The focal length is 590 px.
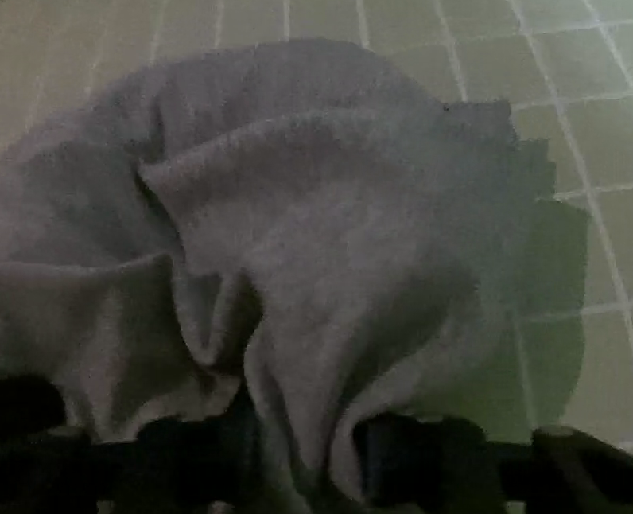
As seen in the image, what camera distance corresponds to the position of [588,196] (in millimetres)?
200

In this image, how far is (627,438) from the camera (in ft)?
0.516

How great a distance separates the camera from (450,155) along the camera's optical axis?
5.87 inches

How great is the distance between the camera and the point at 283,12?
0.956 feet

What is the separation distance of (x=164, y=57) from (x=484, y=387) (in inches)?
9.01

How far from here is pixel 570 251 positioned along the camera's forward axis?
0.628 ft

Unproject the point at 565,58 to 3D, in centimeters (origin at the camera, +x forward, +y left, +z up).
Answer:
(23.7, -11.1, 8.8)

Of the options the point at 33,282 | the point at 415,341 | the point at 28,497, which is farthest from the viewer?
the point at 33,282

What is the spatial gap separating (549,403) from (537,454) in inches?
3.69

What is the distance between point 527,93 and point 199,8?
0.189 m

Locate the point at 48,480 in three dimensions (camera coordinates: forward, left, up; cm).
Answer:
(7.0, 3.6, -3.0)

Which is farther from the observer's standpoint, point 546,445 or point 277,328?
point 277,328

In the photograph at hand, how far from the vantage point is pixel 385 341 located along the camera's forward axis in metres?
0.120

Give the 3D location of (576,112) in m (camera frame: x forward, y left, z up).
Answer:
(0.220, -0.106, 0.058)

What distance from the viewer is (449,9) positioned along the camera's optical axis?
0.878ft

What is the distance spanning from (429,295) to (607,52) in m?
0.184

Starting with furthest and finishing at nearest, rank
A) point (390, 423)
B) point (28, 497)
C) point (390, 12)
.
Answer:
point (390, 12) > point (390, 423) > point (28, 497)

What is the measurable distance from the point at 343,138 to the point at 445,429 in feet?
0.263

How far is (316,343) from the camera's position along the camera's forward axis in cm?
12.0

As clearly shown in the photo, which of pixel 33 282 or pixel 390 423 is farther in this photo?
pixel 33 282

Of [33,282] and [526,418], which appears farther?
[526,418]

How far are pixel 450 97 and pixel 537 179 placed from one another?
5.4cm

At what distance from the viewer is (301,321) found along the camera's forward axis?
0.124 meters
